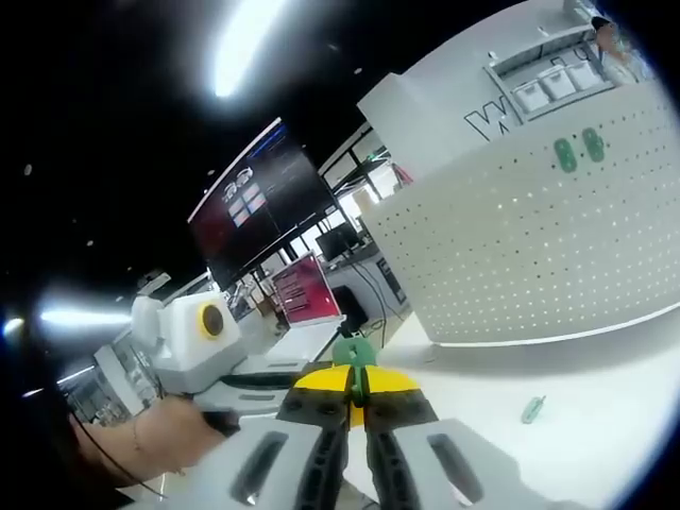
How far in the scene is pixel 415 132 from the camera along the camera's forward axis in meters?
2.358

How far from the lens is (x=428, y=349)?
20.47 inches

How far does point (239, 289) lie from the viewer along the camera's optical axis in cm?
432.2

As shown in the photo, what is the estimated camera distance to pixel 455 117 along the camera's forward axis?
6.686 feet

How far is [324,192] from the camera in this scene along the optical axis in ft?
1.955

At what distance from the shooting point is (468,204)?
30.3cm

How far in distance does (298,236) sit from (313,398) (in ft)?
2.074

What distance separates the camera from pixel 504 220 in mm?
274

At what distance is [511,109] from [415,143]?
130.2 centimetres

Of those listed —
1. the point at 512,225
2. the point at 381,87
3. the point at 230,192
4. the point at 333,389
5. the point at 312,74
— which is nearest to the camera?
the point at 333,389

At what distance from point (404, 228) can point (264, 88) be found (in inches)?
86.95

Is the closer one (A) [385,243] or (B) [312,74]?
(A) [385,243]

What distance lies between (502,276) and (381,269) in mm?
2132

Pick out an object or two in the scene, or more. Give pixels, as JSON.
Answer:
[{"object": "green hook", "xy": [353, 352]}, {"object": "tabletop", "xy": [595, 393]}]

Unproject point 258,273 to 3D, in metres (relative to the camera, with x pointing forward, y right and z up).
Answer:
(3.897, -1.756, -0.232)

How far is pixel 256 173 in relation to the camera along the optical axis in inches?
24.59

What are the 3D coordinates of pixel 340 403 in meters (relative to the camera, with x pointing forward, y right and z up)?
(0.068, -0.005, -0.050)

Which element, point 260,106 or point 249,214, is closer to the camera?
point 249,214
